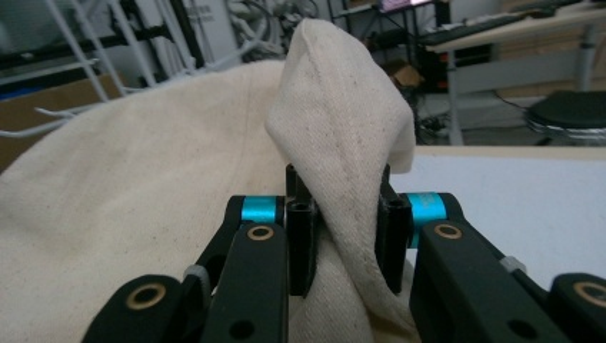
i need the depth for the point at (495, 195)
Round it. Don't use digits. Thirty-six centimetres
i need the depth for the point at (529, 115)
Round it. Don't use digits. One hundred three centimetres
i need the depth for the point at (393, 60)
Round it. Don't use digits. Two hundred ninety-seven centimetres
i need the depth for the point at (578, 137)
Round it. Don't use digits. Eighty-eight centimetres
